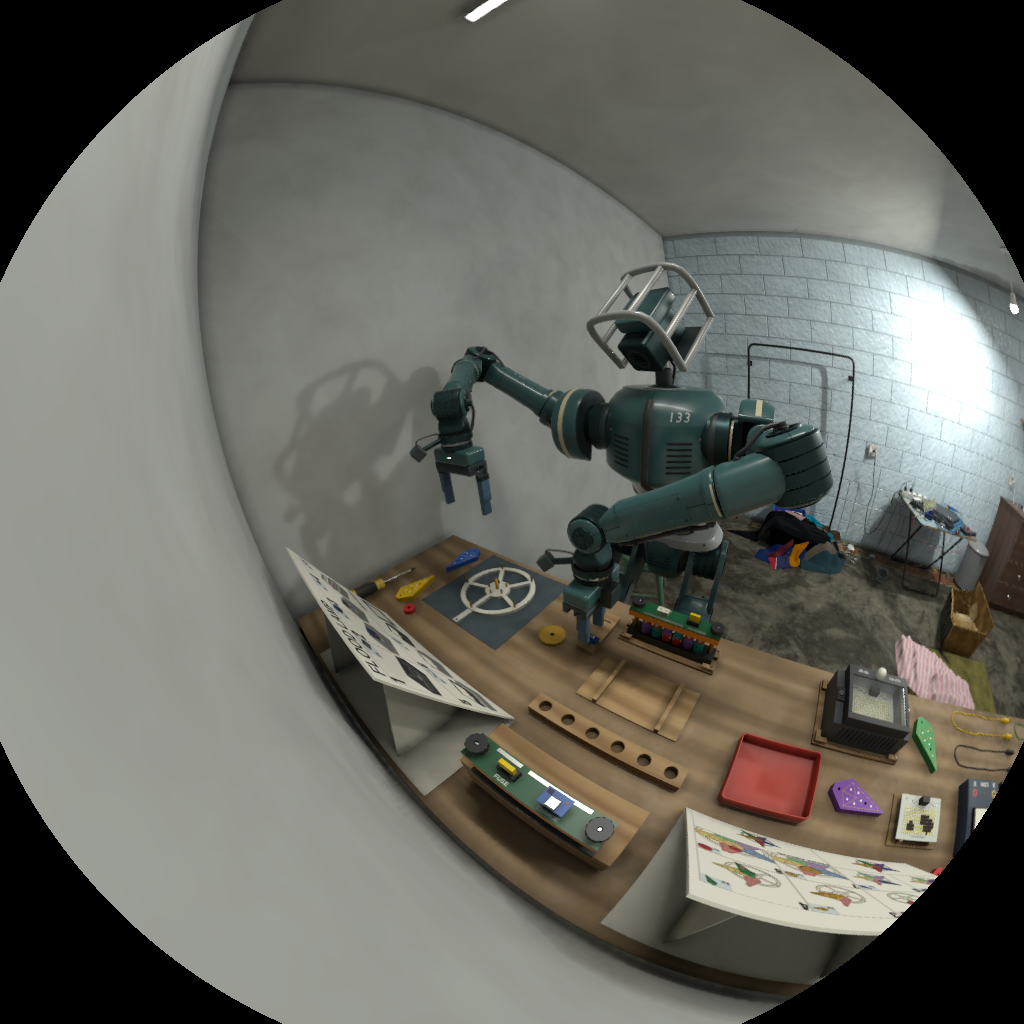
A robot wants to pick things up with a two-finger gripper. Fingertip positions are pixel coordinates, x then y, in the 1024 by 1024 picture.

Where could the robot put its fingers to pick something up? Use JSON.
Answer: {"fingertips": [[576, 756], [625, 730]]}

